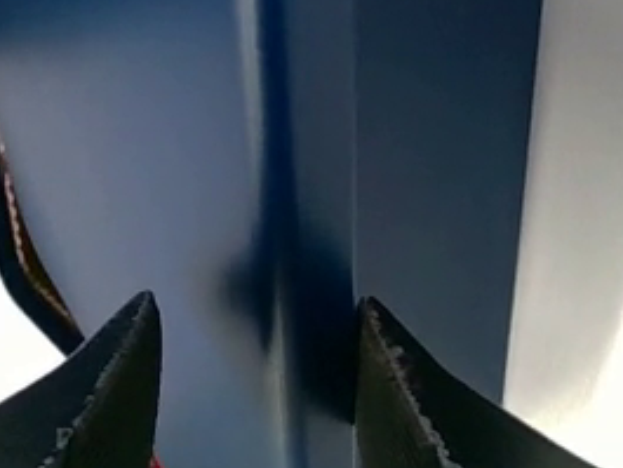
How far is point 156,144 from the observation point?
15.3 centimetres

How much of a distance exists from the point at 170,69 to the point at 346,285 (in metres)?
0.04

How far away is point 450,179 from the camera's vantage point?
0.18m

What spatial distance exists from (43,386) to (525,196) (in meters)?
0.13

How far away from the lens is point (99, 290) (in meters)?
0.23

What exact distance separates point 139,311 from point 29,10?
95 millimetres

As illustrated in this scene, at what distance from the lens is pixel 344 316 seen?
13.9cm

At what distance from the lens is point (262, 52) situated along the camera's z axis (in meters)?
0.11

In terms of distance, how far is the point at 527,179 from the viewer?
7.85 inches

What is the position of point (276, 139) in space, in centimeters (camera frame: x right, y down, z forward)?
(-0.5, -1.2, 11.9)

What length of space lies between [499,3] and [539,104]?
0.03 m

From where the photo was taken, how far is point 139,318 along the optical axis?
12.6cm

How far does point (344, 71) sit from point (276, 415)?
0.06 metres

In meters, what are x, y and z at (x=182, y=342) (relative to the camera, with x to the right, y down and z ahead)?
(-0.025, 0.021, 0.177)

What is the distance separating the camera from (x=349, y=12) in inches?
4.54

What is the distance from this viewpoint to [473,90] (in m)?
0.17

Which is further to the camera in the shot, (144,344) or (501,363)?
(501,363)

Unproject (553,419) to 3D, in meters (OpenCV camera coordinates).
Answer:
(0.056, 0.043, 0.217)
